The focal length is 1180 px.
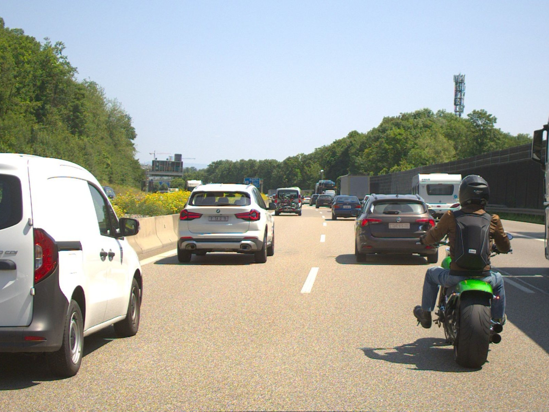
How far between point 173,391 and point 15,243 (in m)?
1.71

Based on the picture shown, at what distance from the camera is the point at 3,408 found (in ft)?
27.1

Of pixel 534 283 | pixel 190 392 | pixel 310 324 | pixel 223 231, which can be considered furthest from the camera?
pixel 223 231

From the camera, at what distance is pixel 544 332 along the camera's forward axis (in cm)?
1299

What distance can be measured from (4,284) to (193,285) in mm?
10952

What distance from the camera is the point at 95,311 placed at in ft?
32.7

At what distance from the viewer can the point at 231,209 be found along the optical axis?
23.4 meters

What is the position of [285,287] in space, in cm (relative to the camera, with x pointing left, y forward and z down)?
(-19, 1896, 130)

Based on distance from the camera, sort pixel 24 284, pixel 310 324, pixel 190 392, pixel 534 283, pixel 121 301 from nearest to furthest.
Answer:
pixel 24 284 → pixel 190 392 → pixel 121 301 → pixel 310 324 → pixel 534 283

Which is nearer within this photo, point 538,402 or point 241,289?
point 538,402

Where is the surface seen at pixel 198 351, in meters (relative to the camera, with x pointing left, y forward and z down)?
(0.73, 11.26, 1.38)

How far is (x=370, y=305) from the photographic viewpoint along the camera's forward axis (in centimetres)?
1603

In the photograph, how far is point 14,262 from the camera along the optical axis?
8132 millimetres

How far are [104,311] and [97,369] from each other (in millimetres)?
514

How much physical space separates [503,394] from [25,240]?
3765mm

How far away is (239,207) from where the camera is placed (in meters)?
23.4

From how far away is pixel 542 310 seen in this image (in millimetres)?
15393

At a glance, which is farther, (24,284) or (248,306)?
(248,306)

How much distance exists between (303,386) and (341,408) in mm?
955

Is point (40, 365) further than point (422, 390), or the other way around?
point (422, 390)

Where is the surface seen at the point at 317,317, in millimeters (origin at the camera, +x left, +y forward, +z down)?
(-527, 14407, 1351)

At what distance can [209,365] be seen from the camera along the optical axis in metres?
10.5

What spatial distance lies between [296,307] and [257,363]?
5.23 meters
